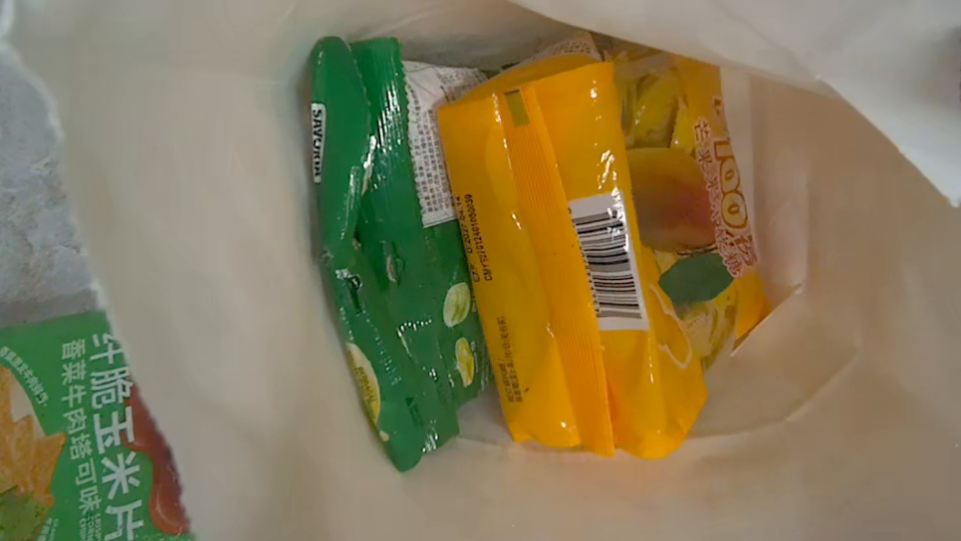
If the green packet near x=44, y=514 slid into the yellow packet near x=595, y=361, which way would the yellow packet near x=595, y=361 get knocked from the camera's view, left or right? Right
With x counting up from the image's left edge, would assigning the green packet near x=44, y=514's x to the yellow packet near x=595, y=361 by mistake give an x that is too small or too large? Too small
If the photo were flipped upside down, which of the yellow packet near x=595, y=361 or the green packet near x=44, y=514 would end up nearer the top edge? The green packet
